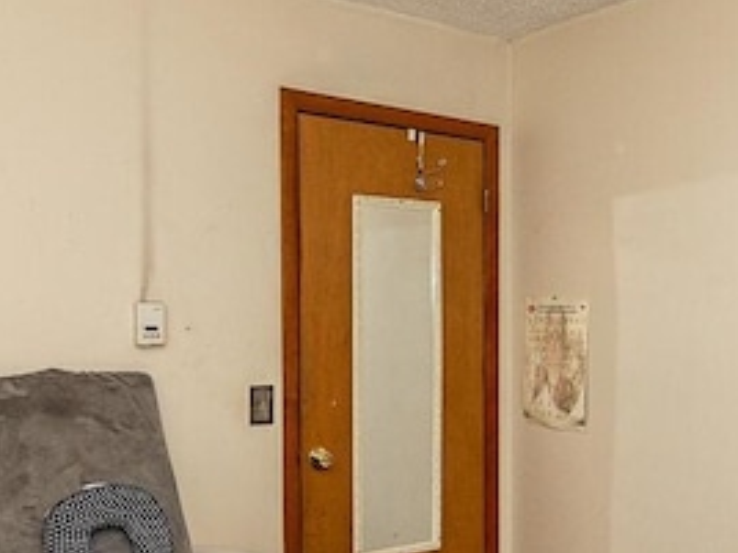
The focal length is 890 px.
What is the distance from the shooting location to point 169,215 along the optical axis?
2775 mm

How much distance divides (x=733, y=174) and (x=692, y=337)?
0.51 meters

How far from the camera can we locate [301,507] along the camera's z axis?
2.92m

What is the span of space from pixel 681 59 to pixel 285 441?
5.78 ft

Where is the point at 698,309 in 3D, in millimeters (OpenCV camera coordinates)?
(1030, 101, 2682)

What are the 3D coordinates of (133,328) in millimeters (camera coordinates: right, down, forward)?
(-670, 160, 2693)

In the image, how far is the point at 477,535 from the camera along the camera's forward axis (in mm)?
3298

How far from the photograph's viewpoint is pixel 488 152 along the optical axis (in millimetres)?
3402

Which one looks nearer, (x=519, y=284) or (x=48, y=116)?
(x=48, y=116)

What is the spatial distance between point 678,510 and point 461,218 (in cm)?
130

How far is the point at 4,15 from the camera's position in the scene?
258 centimetres

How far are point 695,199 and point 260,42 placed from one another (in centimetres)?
146

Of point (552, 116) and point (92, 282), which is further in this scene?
point (552, 116)

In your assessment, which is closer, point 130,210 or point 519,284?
point 130,210

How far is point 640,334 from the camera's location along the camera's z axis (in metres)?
2.88

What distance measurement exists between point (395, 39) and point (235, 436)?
1473 mm

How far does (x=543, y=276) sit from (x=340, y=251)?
0.79m

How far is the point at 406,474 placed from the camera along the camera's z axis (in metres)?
3.13

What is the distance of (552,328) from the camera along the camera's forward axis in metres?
3.23

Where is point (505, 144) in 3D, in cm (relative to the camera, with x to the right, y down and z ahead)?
(54, -51, 349)

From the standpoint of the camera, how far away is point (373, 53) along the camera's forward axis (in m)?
3.17
